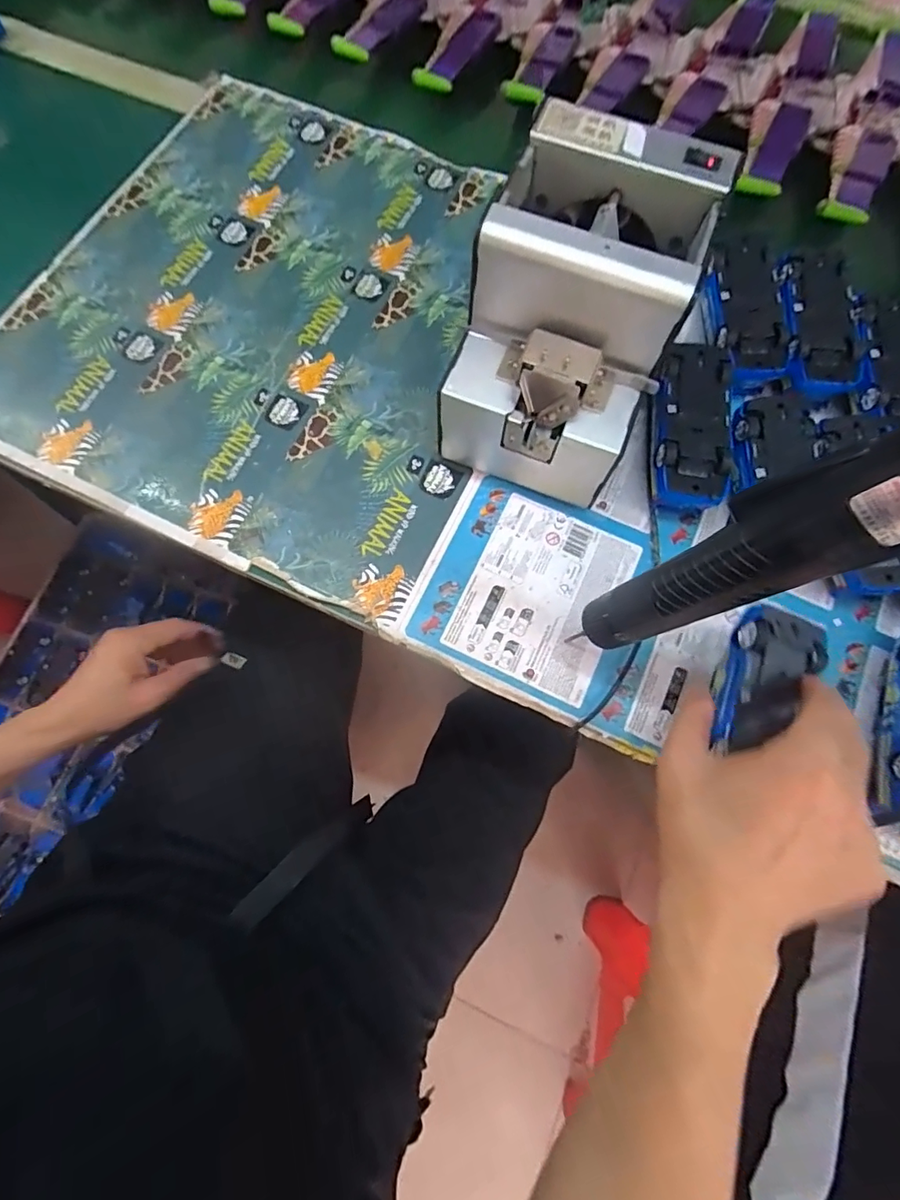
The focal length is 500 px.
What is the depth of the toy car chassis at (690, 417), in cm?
38.1
